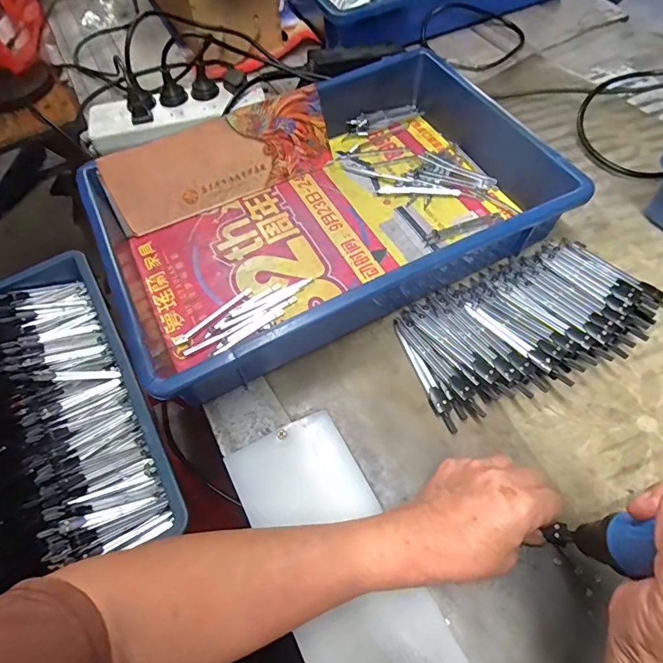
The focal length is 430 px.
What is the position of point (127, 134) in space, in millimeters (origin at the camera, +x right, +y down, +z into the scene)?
(-241, -233, 504)

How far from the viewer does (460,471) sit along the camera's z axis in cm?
30.0

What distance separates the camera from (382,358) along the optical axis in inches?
15.57

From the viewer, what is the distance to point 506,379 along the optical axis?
1.150 feet

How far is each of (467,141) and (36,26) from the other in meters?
0.715

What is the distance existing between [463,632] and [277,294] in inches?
12.20

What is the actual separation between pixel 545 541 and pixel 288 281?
31.0 cm

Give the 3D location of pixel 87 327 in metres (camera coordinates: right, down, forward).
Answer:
(-0.321, -0.006, 0.562)

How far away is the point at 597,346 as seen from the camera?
1.180 ft

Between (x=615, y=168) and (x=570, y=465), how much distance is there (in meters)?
0.362

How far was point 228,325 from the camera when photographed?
0.402 m

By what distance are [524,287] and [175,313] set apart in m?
0.336

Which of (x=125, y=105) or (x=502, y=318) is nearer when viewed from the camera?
(x=502, y=318)

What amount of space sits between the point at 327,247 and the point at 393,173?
132 mm

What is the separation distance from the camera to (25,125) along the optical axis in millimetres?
689

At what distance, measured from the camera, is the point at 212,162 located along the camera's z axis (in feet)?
1.510

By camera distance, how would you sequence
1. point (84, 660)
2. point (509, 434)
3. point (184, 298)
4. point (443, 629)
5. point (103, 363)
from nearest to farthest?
point (84, 660), point (443, 629), point (509, 434), point (184, 298), point (103, 363)

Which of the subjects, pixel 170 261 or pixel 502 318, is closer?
pixel 502 318

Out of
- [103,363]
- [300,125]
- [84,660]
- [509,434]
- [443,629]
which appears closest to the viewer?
[84,660]

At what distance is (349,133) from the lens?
20.94 inches

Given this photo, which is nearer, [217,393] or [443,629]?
[443,629]

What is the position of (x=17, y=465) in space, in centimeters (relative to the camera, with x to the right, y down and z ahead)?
(-33.3, 14.3, 45.4)

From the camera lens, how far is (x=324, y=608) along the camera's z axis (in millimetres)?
257
